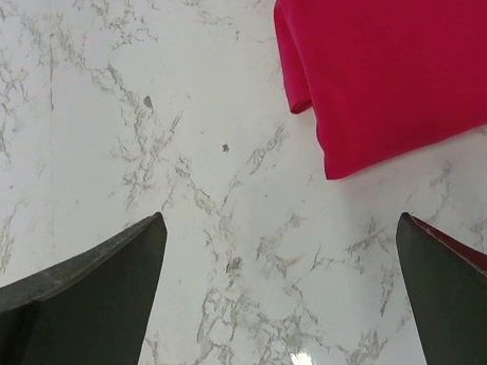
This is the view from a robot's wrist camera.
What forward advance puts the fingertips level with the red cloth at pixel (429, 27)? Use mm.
127

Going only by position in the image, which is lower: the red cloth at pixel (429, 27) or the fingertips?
the fingertips

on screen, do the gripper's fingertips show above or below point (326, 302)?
above

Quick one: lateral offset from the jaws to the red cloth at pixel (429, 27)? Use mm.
right: 83

